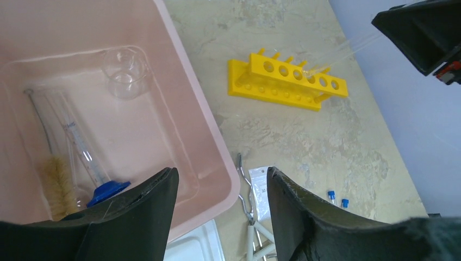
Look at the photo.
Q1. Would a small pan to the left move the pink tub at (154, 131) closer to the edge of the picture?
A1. no

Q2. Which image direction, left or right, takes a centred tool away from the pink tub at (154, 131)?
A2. right

